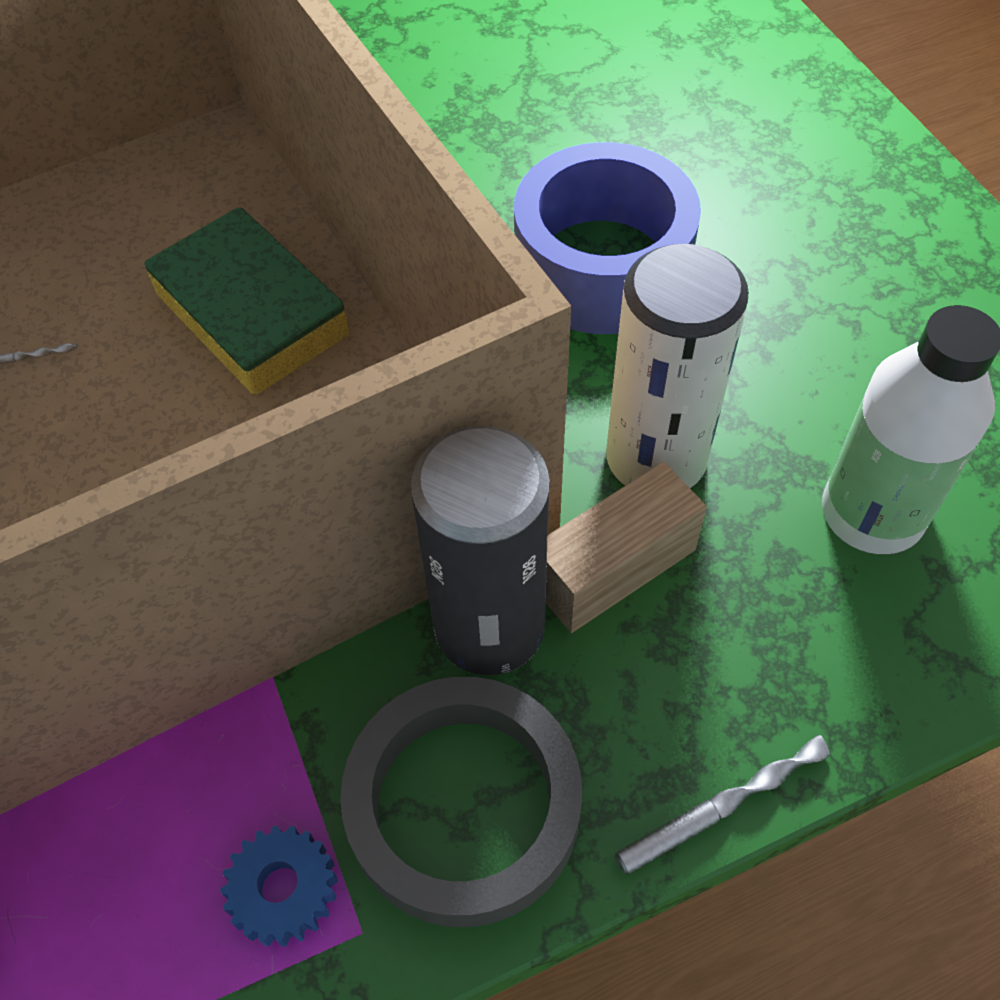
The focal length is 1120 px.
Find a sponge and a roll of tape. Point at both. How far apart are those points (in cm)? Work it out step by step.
Sponge: at (248, 299), depth ≈ 61.2 cm
Roll of tape: at (433, 715), depth ≈ 49.7 cm
Difference across the image ≈ 23.3 cm
Depth difference = 61.2 - 49.7 = 11.5 cm
Distance = √(difference across the image² + depth difference²) = √(23.3² + 11.5²) = 26.0 cm
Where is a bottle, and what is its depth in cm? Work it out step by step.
Position in the image: (914, 433)
Edges: (863, 397), (968, 459)
Span in pixels = √((968 - 863)² + (459 - 397)²) = 122 px
Real span ≈ 5.2 cm
Depth = focal length × real span / span in pixels = 1120 × 5.2 / 122 = 47.7 cm
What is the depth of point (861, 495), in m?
0.526
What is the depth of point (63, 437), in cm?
59.9
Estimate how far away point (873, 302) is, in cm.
64.2
